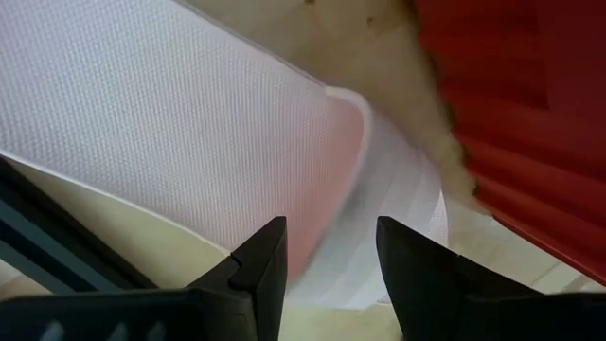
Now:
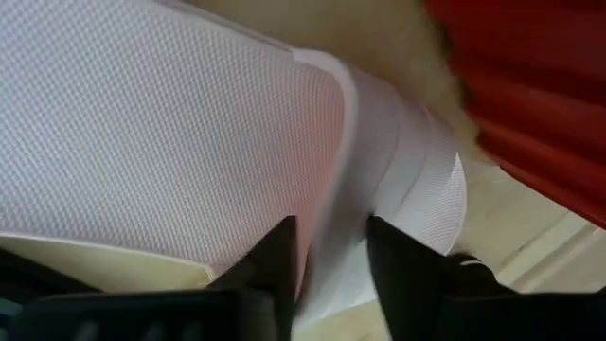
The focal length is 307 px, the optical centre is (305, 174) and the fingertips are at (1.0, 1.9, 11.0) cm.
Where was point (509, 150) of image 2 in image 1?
[500, 201]
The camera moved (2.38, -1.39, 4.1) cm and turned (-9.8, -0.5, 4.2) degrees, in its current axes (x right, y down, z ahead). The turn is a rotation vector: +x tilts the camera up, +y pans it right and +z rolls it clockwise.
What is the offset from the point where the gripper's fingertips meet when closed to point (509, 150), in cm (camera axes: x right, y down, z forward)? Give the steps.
In image 1: (500, 201)
Lens distortion: small
With the camera's turn undone = (500, 201) rotated by (9.8, 0.5, -4.2) degrees = (504, 134)
Disparity in y = 134 - 150 = -16 px
Pixels from centre = 134 - 174 = -40 px
Depth = (focal length * move down - pixels from centre * move ahead) / disparity = (307 * (-1.39) - (-40) * 4.1) / (-16) = (-426.73 - (-164)) / (-16) = -262.73 / (-16) = 16.4 cm
Right of the camera = (x - centre x) * depth / focal length = (509 - 305) * 16.4 / 307 = 10.9 cm
Down from the camera = (y - centre y) * depth / focal length = (150 - 174) * 16.4 / 307 = -1.3 cm
Offset = (right, down, depth) - fingertips = (10.9, -1.3, 16.4) - (1.0, 1.9, 11.0) = (9.9, -3.2, 5.4) cm
Between the fingers? no
